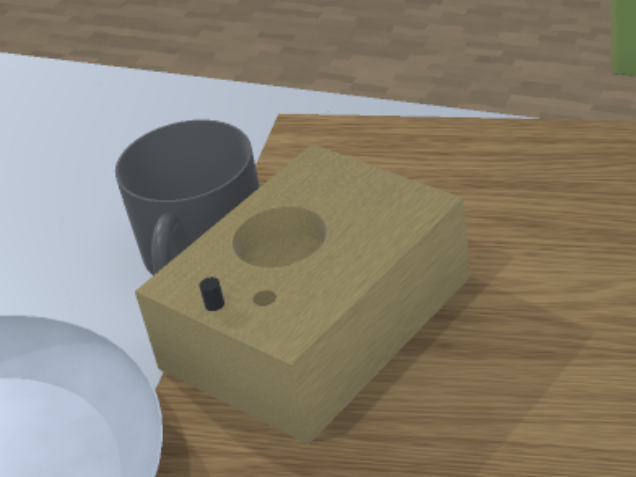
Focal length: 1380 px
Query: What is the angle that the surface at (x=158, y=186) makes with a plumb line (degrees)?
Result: 1°.
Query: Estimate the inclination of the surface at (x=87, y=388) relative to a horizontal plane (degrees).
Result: 29°.
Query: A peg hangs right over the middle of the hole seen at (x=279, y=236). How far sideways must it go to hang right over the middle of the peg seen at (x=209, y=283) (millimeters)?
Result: 57 millimeters.
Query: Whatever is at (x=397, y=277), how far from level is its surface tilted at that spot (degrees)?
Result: 90°.
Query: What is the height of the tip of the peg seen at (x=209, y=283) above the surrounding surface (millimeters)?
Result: 14 millimeters.
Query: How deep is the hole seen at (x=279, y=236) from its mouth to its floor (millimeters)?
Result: 20 millimeters.
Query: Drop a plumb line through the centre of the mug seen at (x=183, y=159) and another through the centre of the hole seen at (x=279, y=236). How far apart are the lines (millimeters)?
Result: 90 millimeters.
